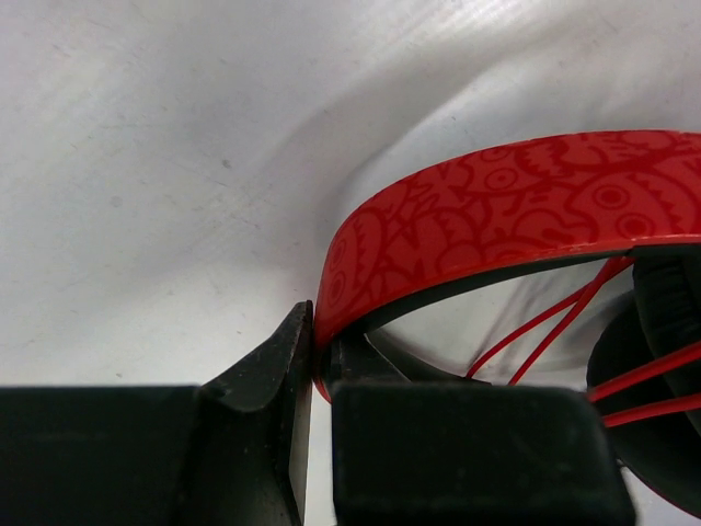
Question: Estimate depth: the point at column 573, row 105. In cm, please. Return JSON.
Answer: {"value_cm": 12.7}

Question: Which one is less deep in the scene, the point at column 71, row 122 or the point at column 378, row 250? Return JSON.
Answer: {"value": "point at column 378, row 250"}

Question: Depth to the point at column 450, row 333, please. In cm, please. Return JSON.
Answer: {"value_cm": 19.8}

Question: Tell me how far it is between the point at column 573, row 105 and the point at column 71, row 122. In cm, please. Return JSON.
Answer: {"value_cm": 14.8}

